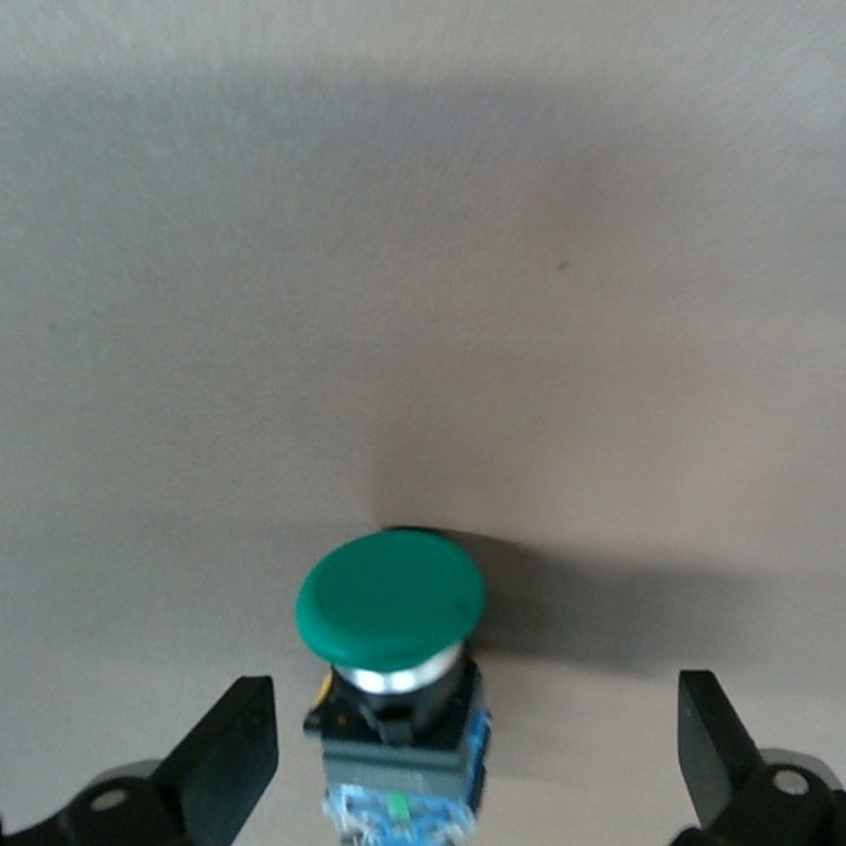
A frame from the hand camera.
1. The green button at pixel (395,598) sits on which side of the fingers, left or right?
Left.
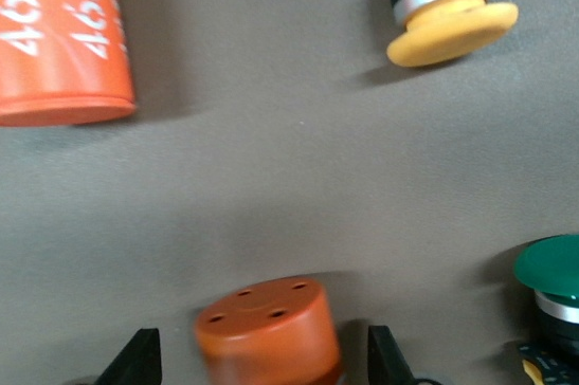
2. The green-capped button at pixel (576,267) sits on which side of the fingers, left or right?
Right.
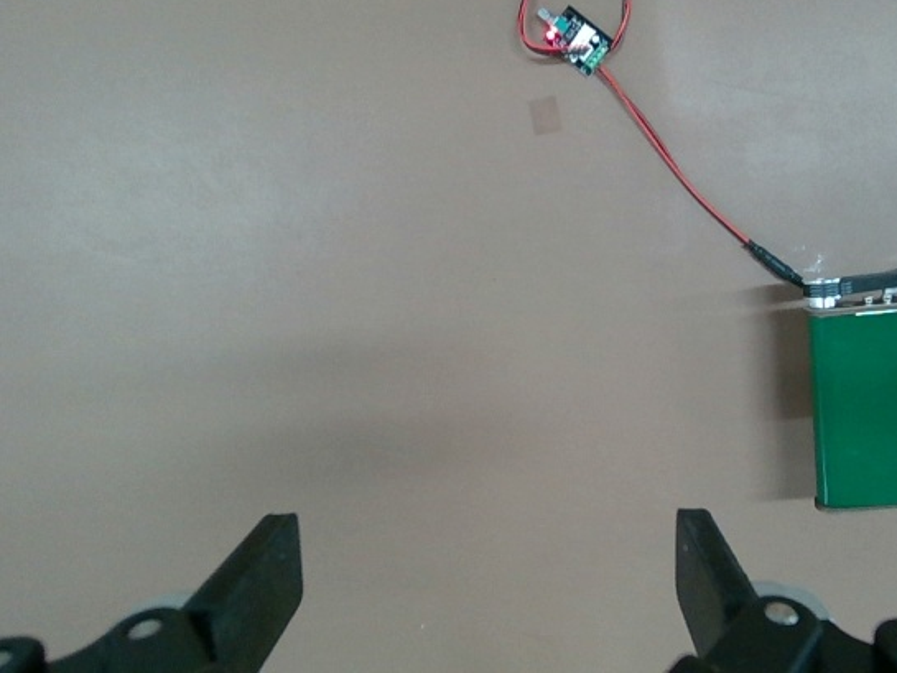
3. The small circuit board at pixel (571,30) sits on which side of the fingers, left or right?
Right.
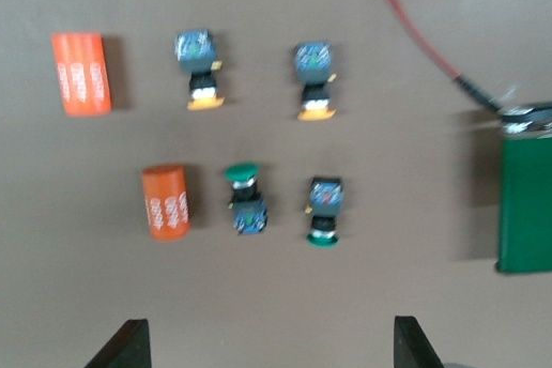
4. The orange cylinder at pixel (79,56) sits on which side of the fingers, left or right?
Left.
